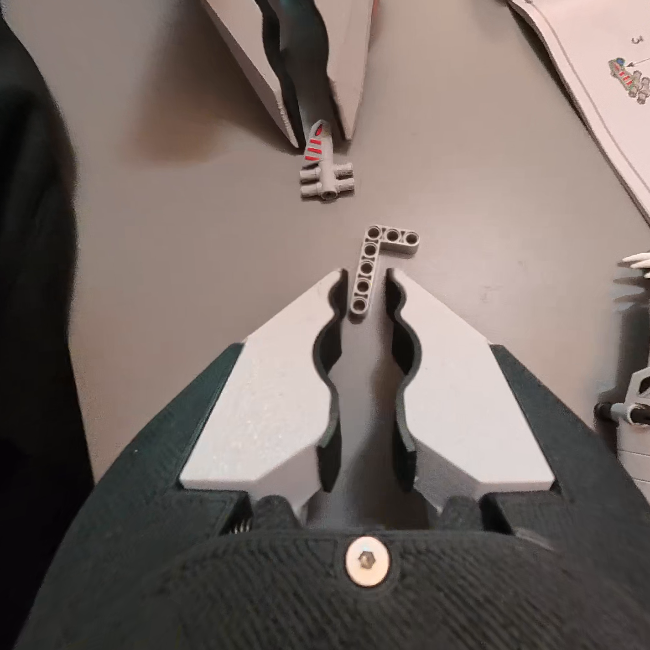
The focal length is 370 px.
Q1. depth check: the spot at (48, 510) vs the spot at (488, 319), which is farther
Format: JSON
A1. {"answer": "spot at (48, 510)"}

Q2. what is distance of the spot at (284, 620) to the camera
Report lengths in meters. Format: JSON
A2. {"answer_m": 0.05}

Q3. What is the distance between the camera and the spot at (123, 290), in meters? Format: JSON
A3. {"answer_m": 0.17}

